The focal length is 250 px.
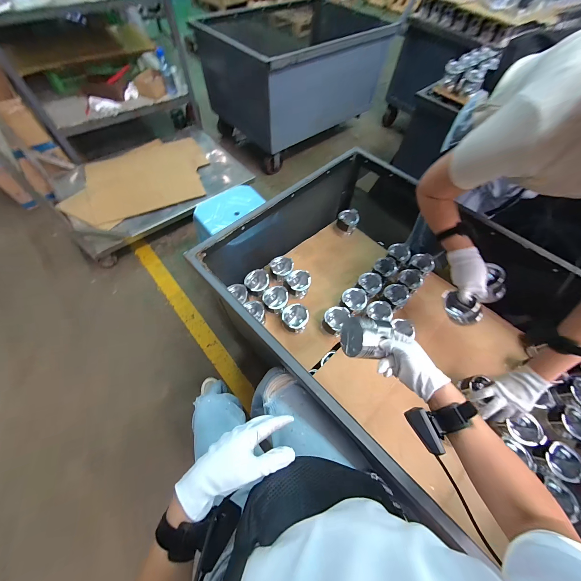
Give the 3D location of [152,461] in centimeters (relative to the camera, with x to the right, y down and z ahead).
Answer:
(-55.3, 68.3, 98.1)

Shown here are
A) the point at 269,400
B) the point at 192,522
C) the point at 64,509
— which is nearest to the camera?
the point at 192,522

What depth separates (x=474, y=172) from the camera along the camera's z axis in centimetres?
51.9

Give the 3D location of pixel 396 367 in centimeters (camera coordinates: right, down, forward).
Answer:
(20.7, 15.1, 48.0)

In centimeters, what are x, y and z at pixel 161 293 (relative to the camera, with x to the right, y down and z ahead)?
(-68.6, 1.4, 130.6)

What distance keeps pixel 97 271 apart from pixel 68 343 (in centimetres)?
39.7

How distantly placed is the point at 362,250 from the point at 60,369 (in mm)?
1477

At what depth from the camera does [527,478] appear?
0.324m

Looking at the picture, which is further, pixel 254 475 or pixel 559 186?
pixel 559 186

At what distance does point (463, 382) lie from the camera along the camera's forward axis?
0.715m

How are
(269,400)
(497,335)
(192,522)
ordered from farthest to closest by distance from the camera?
(497,335) > (269,400) > (192,522)

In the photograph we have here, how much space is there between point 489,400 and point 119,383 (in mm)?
1302

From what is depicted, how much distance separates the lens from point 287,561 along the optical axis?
226 millimetres

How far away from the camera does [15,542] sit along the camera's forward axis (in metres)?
0.840

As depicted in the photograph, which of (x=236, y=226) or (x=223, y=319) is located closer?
(x=236, y=226)

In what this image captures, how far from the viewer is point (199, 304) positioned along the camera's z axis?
1258 mm

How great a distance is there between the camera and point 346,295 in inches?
33.15

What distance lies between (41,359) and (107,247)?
1.926 ft

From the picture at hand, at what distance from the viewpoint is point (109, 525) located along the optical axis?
842 millimetres

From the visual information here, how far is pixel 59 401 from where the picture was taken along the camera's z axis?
1099 mm

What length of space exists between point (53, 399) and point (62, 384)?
0.065 m

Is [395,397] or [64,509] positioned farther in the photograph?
[64,509]

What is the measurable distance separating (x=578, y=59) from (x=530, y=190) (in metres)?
0.449
